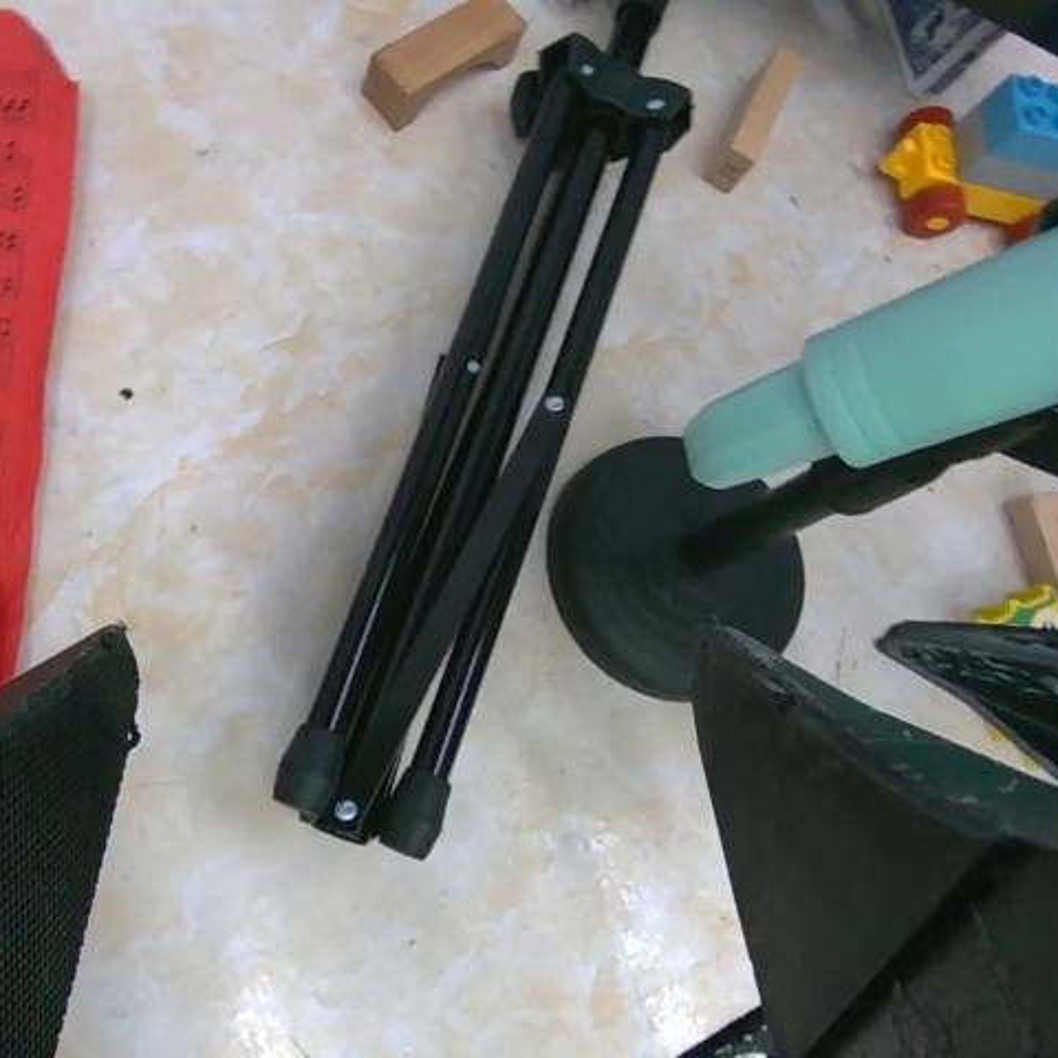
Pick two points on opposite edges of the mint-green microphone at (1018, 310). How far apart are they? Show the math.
Actual span ≈ 3.0 cm
Opposite edges: (996, 256), (1056, 403)
Span in the image = √((1056 - 996)² + (403 - 256)²) = 159 px
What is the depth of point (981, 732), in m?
0.407
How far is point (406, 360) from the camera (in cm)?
39.3
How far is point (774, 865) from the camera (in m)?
0.115
